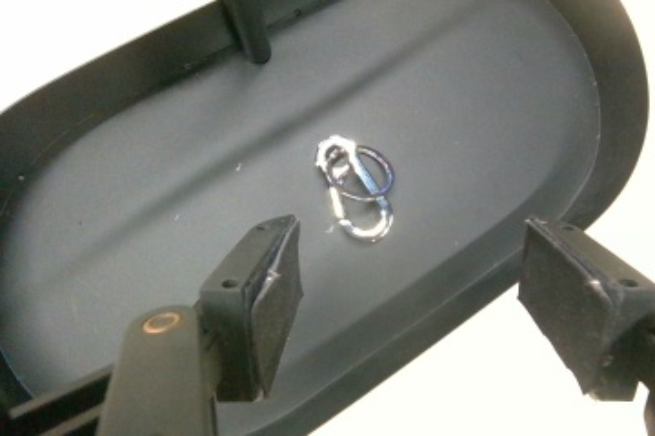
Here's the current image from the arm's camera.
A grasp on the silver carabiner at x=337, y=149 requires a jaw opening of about 2.9 cm.
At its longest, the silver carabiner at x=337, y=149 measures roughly 4.8 cm.
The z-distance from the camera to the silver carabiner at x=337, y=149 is 17.8 cm.
